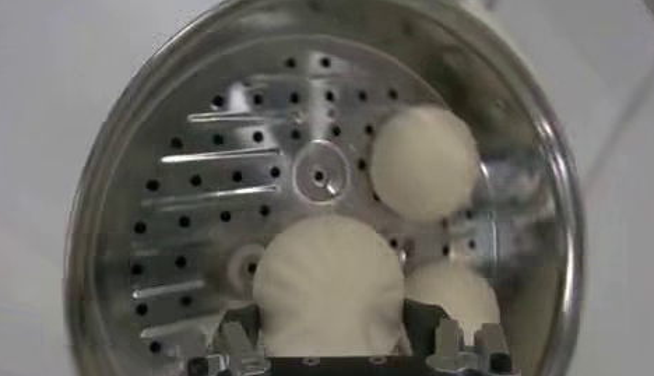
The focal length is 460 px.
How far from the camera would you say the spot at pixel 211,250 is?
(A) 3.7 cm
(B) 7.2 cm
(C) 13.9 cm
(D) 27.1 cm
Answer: (D) 27.1 cm
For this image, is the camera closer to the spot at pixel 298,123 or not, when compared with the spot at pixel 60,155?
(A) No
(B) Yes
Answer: (B) Yes
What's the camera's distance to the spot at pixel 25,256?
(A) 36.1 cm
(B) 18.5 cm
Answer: (A) 36.1 cm
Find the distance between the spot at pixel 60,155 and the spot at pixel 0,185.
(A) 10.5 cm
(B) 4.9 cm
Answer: (B) 4.9 cm
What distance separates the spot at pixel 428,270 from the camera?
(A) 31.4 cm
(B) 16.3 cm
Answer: (A) 31.4 cm
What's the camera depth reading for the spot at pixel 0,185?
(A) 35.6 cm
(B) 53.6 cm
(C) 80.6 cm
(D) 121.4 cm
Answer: (A) 35.6 cm
